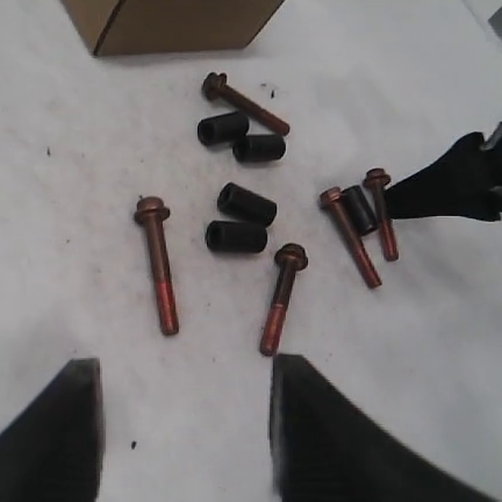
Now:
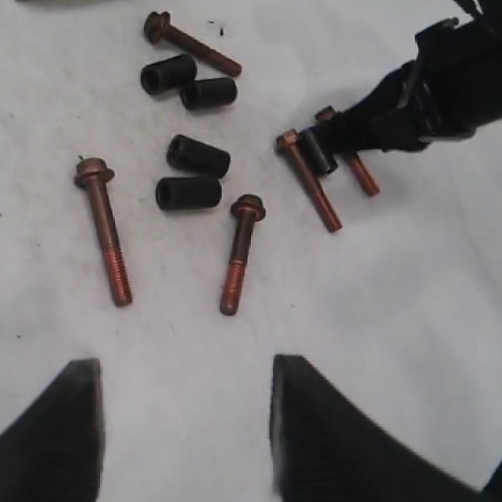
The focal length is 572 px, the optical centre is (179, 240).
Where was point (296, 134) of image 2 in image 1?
[340, 191]
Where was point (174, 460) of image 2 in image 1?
[210, 488]
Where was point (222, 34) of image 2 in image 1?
[273, 96]
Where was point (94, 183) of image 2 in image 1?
[152, 219]
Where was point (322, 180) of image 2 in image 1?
[363, 238]
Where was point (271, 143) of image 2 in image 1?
[315, 198]
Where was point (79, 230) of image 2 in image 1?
[135, 262]
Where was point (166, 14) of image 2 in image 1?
[224, 75]
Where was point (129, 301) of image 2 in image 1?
[176, 331]
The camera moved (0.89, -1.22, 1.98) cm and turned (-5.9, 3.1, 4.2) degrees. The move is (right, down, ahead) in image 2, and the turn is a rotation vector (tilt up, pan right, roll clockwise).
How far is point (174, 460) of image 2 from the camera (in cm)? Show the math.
In image 1: (210, 488)
Lens distortion: small
Without the rotation = (210, 488) rotated by (5.9, -3.1, -4.2) degrees = (194, 419)
Shift in y = 419 - 460 = -41 px
Pixels from centre = 419 - 240 = 179 px
Depth = (focal length · move down - pixels from centre · move ahead) / shift = (572 · (-1.22) - 179 · 1.98) / (-41) = (-697.84 - 354.42) / (-41) = -1052.26 / (-41) = 25.7 cm
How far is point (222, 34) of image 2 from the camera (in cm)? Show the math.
In image 1: (273, 96)
Lens distortion: small
Without the rotation = (273, 96) rotated by (5.9, -3.1, -4.2) degrees = (231, 27)
Shift in x = 231 - 222 = 9 px, too small to triangulate
Depth by eye ≈ 41.2 cm
